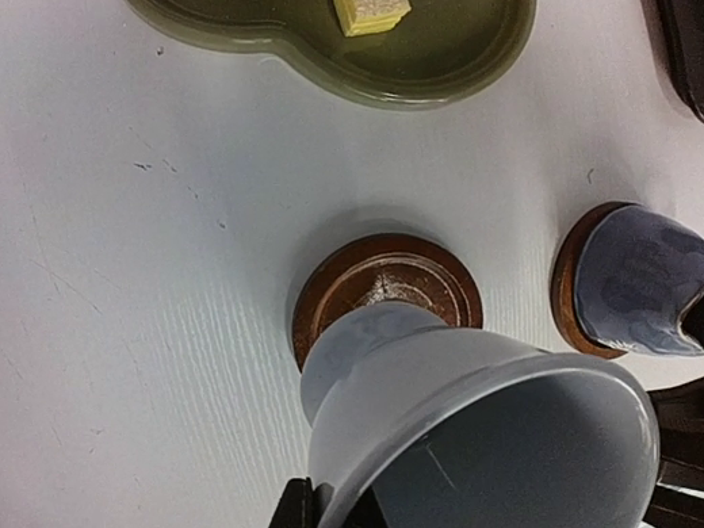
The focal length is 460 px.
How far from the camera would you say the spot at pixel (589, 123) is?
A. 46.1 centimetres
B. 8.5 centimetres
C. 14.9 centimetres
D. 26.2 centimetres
D.
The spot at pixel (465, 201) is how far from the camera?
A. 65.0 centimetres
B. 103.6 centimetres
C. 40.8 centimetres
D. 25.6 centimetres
D.
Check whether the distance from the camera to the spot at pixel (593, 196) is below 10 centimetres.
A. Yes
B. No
B.
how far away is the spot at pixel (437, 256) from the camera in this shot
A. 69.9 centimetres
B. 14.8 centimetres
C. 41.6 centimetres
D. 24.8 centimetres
D.
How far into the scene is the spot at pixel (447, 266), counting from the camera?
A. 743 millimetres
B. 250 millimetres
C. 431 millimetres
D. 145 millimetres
B.
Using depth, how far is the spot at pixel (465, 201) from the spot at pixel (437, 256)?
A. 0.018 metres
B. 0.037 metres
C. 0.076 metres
B.
